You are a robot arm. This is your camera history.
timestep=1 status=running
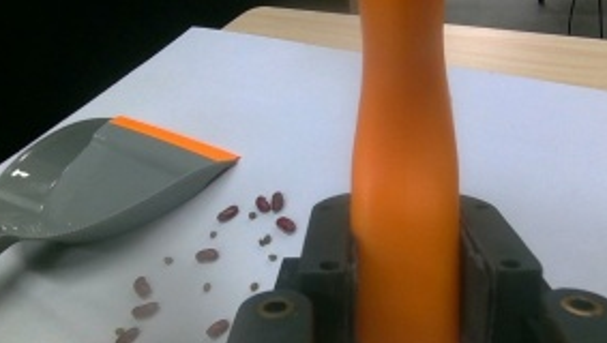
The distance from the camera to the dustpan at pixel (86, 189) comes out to 16.3 inches.
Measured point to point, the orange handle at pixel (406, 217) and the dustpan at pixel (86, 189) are 15.2 inches apart.
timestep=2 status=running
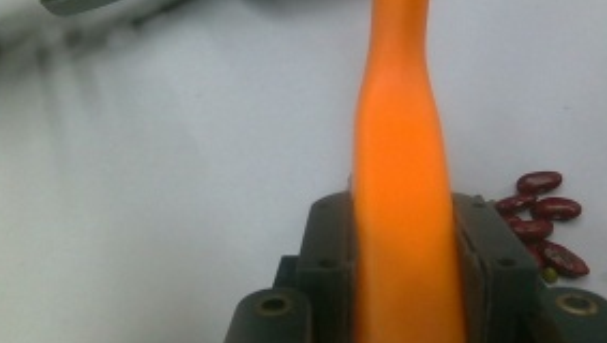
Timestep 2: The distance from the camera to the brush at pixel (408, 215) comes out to 3.4 inches.
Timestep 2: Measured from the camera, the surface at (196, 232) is 7.9 inches away.
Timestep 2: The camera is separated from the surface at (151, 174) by 9.1 inches.
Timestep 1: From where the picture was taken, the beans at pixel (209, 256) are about 12.3 inches away.
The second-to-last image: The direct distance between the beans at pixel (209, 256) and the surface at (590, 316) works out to 10.8 inches.
